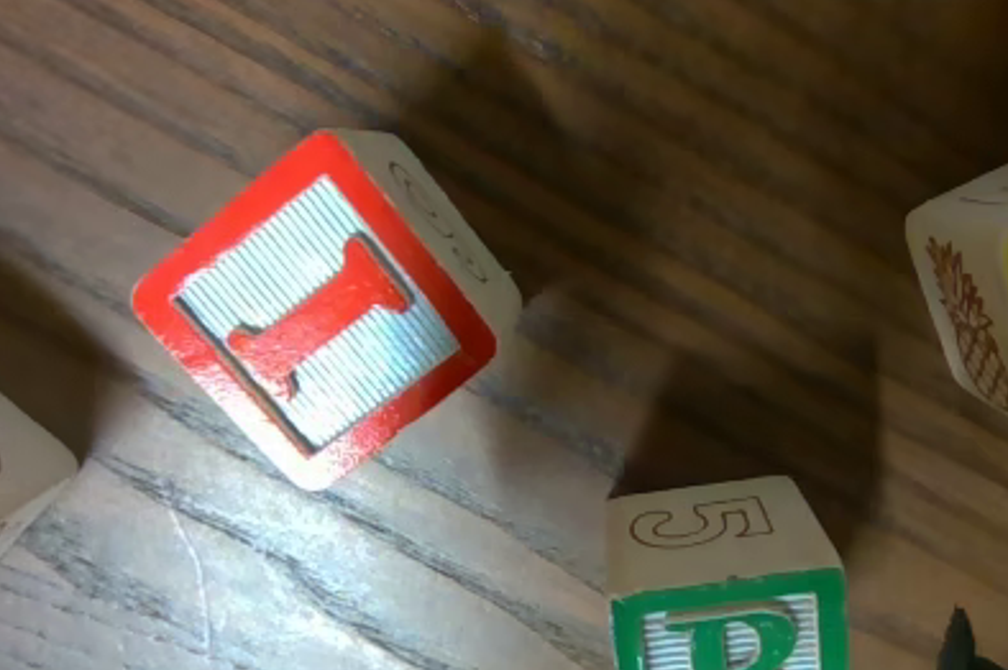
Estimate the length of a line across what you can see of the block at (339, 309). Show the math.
Real size ≈ 2.9 cm
Opposite edges: (241, 196), (427, 410)
Size in the image = √((427 - 241)² + (410 - 196)²) = 284 px
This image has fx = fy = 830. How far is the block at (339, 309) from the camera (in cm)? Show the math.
Distance from the camera = focal length · real size / size in the image = 830 · 2.9 / 284 = 8.5 cm
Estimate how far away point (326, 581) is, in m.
0.134
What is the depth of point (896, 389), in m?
0.126
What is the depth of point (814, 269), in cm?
12.0
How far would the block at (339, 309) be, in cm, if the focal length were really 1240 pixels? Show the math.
Distance from the camera = focal length · real size / size in the image = 1240 · 2.9 / 284 = 12.7 cm
